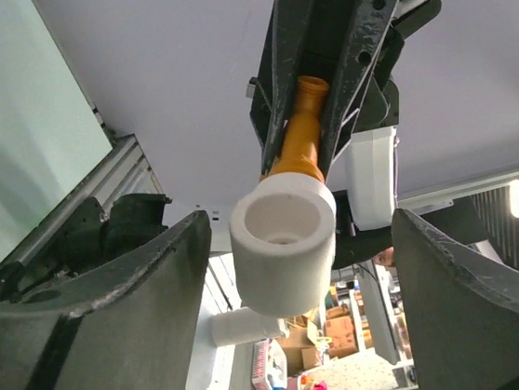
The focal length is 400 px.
1. How wide is the white elbow fitting near <281, 224> where the fingers would close on it (cm)? A rough figure will do. Digits only.
4
2. Check the length of the white elbow fitting near <281, 224>. (Unit: cm) A rough figure will do. Digits only.
6
3. Which is the far one, the orange faucet or the white elbow fitting near <281, 224>?
orange faucet
